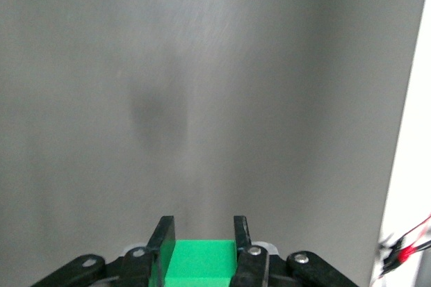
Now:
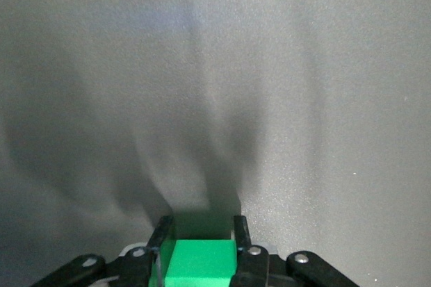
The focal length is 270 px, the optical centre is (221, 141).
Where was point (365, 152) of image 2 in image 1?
out of view
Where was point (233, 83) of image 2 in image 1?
out of view
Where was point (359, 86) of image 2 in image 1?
out of view
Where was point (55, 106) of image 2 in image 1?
out of view
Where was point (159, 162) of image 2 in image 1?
out of view
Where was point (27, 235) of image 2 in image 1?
out of view
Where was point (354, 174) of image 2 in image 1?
out of view
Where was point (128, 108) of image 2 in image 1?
out of view
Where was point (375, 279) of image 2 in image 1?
out of view
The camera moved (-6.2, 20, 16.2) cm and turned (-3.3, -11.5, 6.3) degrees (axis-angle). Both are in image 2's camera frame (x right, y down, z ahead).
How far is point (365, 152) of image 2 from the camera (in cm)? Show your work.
Same point in image 1: out of view, so can't triangulate
Estimated depth ≈ 15.5 cm
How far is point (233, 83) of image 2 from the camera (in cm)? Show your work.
Same point in image 1: out of view, so can't triangulate
Estimated depth ≈ 14.0 cm
